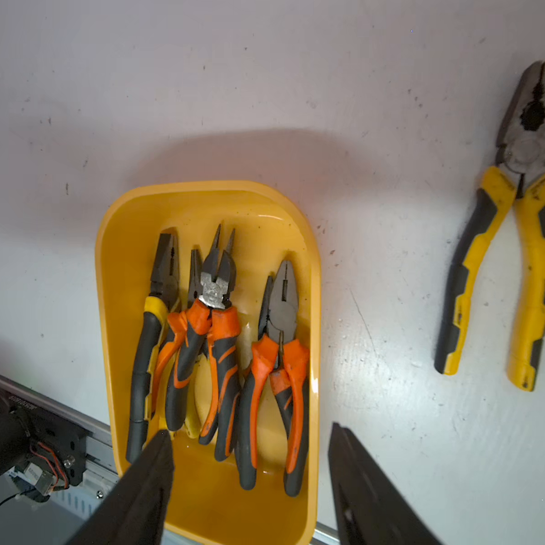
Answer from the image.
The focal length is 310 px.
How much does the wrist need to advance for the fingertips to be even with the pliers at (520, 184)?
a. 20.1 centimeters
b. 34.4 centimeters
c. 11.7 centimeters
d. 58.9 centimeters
c

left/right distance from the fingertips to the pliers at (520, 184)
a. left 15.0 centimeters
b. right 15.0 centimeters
b

